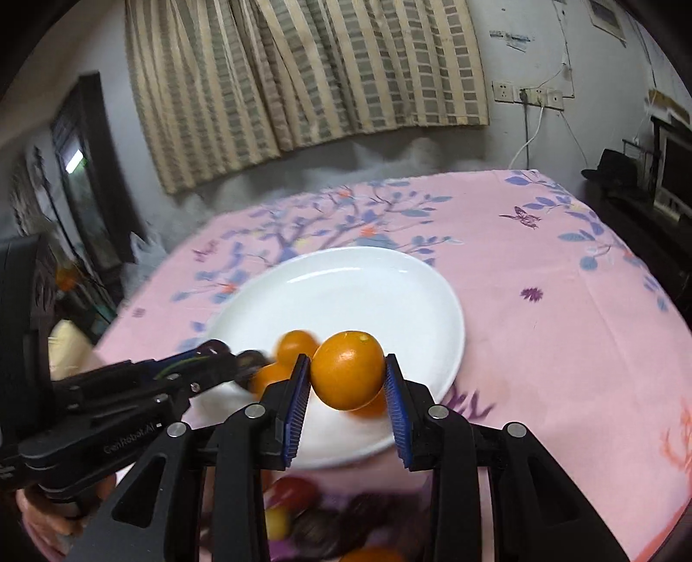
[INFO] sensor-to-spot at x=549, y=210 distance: 34.9 centimetres
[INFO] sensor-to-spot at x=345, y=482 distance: 15.1 centimetres
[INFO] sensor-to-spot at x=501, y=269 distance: 27.9 centimetres
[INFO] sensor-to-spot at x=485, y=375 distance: 19.1 centimetres
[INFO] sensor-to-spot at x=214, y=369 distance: 15.3 centimetres
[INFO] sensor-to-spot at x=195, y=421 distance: 20.9 centimetres
